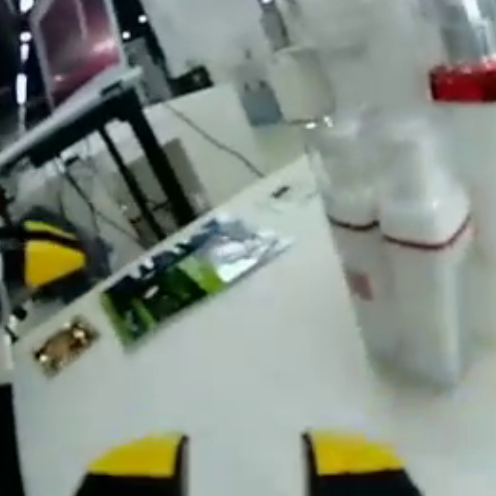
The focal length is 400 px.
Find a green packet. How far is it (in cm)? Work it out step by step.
Position in the image: (171, 281)
Edge pixels: (110, 318), (256, 230)
Apparent size = sqrt((256 - 110)^2 + (318 - 230)^2) = 170 px
Physical size: about 15.6 cm
Distance = focal length * physical size / apparent size = 400 * 15.6 / 170 = 36.7 cm
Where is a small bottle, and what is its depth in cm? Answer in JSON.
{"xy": [426, 230], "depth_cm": 11.9}
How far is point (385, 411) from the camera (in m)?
0.165
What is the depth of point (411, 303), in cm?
14.4
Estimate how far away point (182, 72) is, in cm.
381.5
